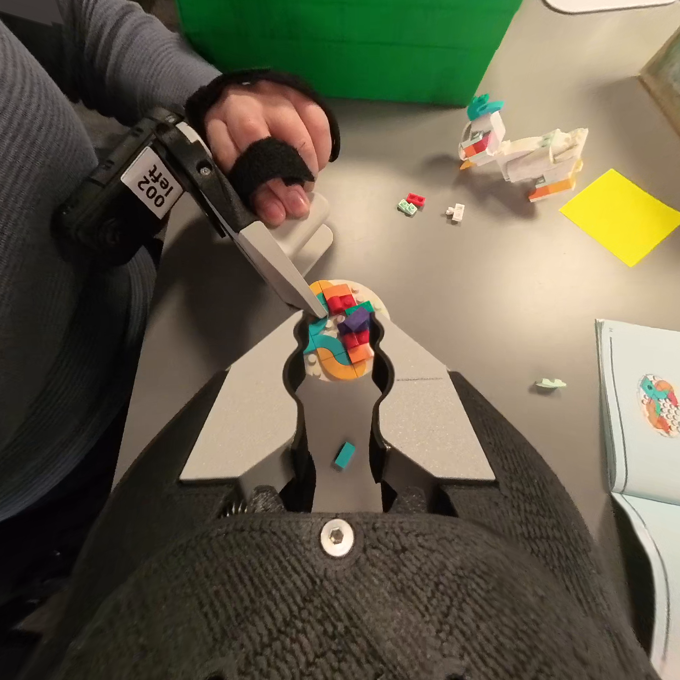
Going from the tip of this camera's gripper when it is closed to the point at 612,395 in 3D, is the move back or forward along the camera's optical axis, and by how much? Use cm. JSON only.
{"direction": "forward", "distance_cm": 5.6}

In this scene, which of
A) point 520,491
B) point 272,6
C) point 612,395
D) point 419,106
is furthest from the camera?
point 419,106

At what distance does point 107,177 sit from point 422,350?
221mm

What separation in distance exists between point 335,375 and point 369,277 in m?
0.117

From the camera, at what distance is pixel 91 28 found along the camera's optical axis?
0.240 metres

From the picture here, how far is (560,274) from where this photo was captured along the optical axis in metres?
0.243

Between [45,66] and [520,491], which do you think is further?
[45,66]

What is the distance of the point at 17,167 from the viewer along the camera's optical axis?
15.6 centimetres

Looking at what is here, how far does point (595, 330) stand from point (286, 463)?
27.1cm

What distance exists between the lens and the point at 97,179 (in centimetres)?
18.0

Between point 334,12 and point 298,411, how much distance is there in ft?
1.095

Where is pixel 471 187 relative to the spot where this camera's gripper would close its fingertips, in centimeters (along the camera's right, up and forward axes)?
(12.6, 13.2, 11.9)

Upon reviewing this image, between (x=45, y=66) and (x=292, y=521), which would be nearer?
(x=292, y=521)

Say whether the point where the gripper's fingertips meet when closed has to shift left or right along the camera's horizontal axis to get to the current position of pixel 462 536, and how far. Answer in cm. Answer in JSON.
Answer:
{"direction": "right", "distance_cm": 2.2}

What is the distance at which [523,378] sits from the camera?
0.217 m

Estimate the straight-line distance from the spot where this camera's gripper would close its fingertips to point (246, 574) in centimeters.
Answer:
12.0

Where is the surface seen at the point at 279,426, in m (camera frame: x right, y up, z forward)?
(-0.016, -0.023, 0.076)

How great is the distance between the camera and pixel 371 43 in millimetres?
257

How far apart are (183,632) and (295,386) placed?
71 mm

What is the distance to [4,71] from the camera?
157 mm

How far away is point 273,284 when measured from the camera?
0.546 feet

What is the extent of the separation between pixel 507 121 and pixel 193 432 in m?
0.397

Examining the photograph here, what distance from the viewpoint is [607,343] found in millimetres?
222

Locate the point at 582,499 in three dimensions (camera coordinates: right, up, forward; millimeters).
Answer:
(163, -107, 192)

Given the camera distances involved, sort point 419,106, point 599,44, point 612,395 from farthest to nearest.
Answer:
point 599,44 > point 419,106 > point 612,395

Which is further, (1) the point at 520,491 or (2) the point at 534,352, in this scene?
(2) the point at 534,352

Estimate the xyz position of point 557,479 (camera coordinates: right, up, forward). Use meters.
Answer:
(0.048, -0.031, 0.063)
